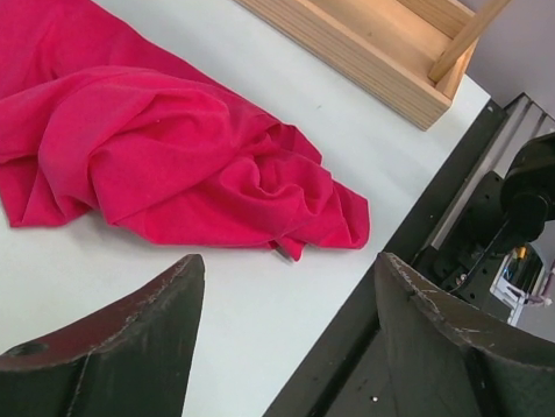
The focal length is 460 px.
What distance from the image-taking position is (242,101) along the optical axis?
1.560 feet

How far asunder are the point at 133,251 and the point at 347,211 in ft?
0.703

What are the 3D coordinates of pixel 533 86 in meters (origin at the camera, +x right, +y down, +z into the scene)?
(0.406, -0.193, 0.702)

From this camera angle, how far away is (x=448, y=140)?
1.997 feet

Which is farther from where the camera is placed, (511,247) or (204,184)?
(511,247)

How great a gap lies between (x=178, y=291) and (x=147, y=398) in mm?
29

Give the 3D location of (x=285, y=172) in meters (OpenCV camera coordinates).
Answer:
(0.008, -0.035, 0.447)

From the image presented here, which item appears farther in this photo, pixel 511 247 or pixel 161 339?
pixel 511 247

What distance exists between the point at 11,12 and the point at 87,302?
0.293 meters

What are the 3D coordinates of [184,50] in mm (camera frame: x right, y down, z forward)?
(-106, -180, 522)

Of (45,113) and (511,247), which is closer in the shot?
(45,113)

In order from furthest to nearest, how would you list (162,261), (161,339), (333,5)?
1. (333,5)
2. (162,261)
3. (161,339)

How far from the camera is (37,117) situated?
37.7 cm

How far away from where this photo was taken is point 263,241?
416mm

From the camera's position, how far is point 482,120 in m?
0.663

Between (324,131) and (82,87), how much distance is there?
0.874ft

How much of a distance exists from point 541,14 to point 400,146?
30.8 centimetres

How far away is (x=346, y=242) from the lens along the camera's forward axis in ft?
1.478

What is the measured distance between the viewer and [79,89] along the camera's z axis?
0.386 meters

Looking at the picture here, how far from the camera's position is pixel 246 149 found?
1.428 feet

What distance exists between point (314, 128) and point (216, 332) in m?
0.264

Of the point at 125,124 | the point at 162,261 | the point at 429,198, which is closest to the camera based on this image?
the point at 125,124

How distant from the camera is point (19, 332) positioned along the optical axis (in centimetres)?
34.3
